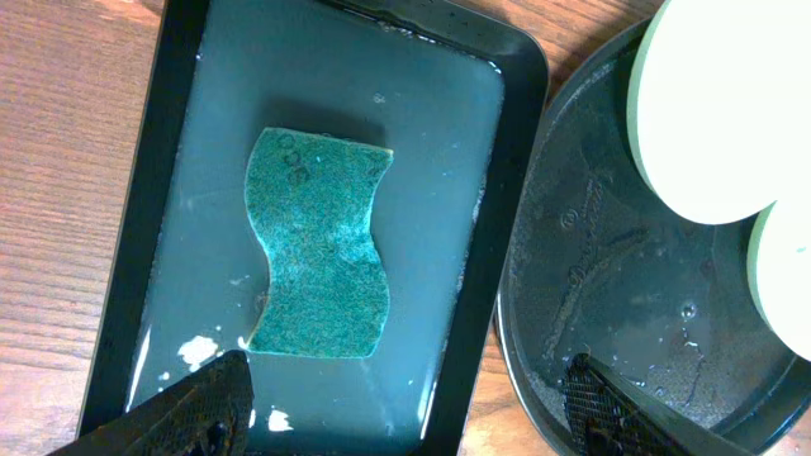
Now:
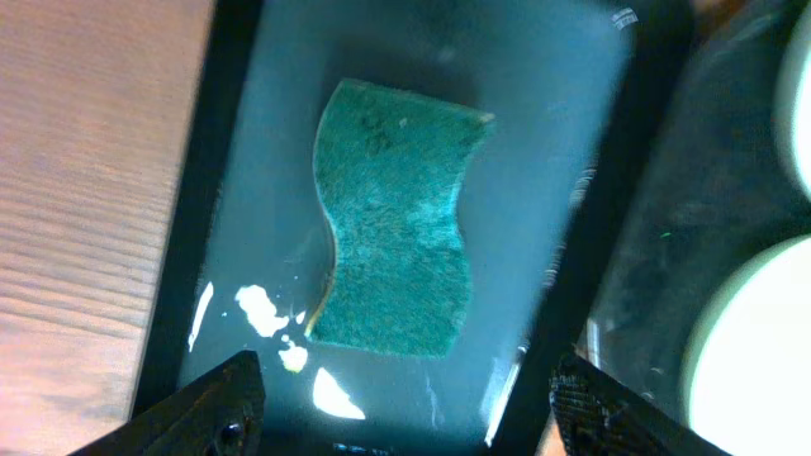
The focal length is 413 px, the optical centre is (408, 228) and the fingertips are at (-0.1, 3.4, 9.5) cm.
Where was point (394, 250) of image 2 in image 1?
[319, 265]
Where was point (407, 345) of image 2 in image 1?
[336, 348]
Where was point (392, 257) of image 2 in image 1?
[317, 272]
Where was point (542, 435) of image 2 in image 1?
[464, 427]
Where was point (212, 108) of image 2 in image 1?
[152, 153]
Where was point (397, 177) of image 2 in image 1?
[316, 204]
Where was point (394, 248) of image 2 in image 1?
[319, 264]
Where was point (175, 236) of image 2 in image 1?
[120, 270]
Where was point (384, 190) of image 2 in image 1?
[306, 215]
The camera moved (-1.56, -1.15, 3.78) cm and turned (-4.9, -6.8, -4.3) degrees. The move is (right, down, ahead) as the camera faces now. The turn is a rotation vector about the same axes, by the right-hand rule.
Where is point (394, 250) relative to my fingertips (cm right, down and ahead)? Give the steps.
Match in image 1: (319, 265)
Lens distortion: small
With the camera's turn undone = (319, 265) rotated by (4.9, 6.8, 4.3) degrees = (368, 224)
Parallax in x = 368 - 394 = -26 px
Pixels from centre = 368 - 408 = -40 px
Depth = (focal length * move right - pixels from centre * move ahead) / parallax = (413 * (-1.56) - (-40) * 3.78) / (-26) = (-644.28 - (-151.2)) / (-26) = -493.08 / (-26) = 19.0 cm
Right of the camera = (x - centre x) * depth / focal length = (394 - 408) * 19.0 / 413 = -0.6 cm
Down from the camera = (y - centre y) * depth / focal length = (250 - 228) * 19.0 / 413 = 1.0 cm
Offset = (right, down, depth) - fingertips = (-0.6, 1.0, 19.0) - (-0.1, 3.4, 9.5) = (-0.5, -2.4, 9.5) cm
Would closing now pinch that exact spot? no
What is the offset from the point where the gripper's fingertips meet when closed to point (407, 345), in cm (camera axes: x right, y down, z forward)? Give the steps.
Match in image 1: (336, 348)
Lens distortion: small
With the camera's turn undone = (336, 348) rotated by (4.9, 6.8, 4.3) degrees = (379, 305)
Parallax in y = 305 - 345 = -40 px
Pixels from centre = 305 - 228 = 77 px
Depth = (focal length * move down - pixels from centre * move ahead) / parallax = (413 * (-1.15) - 77 * 3.78) / (-40) = (-474.95 - 291.06) / (-40) = -766.01 / (-40) = 19.2 cm
Right of the camera = (x - centre x) * depth / focal length = (407 - 408) * 19.2 / 413 = 0.0 cm
Down from the camera = (y - centre y) * depth / focal length = (345 - 228) * 19.2 / 413 = 5.4 cm
Offset = (right, down, depth) - fingertips = (0.0, 5.4, 19.2) - (-0.1, 3.4, 9.5) = (0.1, 2.0, 9.7) cm
Would closing now pinch that exact spot? no
